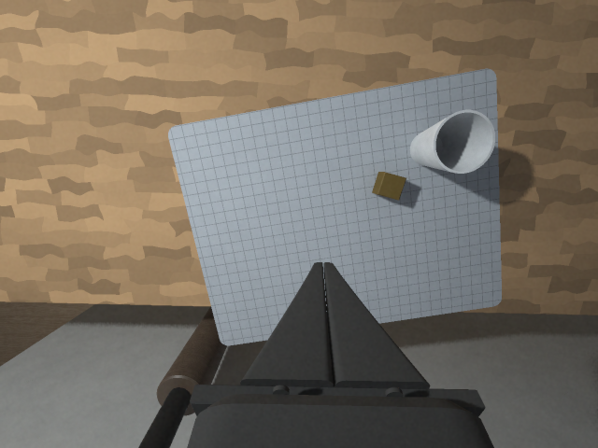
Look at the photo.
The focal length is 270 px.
The camera is separated from the cube near x=389, y=185 by 41.3 cm.
Between the cup near x=455, y=143 and the cube near x=389, y=185, the distance is 11.2 cm.
The spot at pixel x=591, y=361 has a depth from the camera of 79.2 cm.
The cup near x=455, y=143 lies at roughly 40.1 cm from the camera.
Measured from the camera, the spot at pixel x=23, y=15 is 40.3 cm away.
